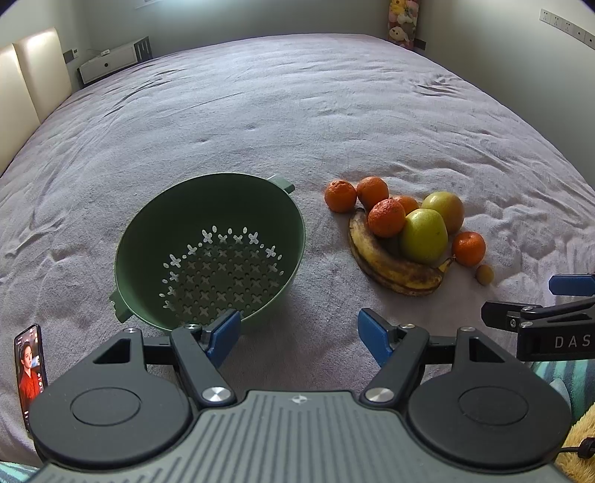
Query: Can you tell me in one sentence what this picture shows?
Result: A robot gripper is held over a grey bed cover with a green colander, a pile of fruit and a phone lying on it.
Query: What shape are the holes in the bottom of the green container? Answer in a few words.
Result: Small crosses or flower-like shapes
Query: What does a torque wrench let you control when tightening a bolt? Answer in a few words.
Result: How tightly it's turned
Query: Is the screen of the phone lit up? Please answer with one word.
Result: Yes
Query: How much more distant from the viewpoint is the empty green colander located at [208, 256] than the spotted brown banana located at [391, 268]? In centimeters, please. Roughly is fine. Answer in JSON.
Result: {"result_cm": 5}
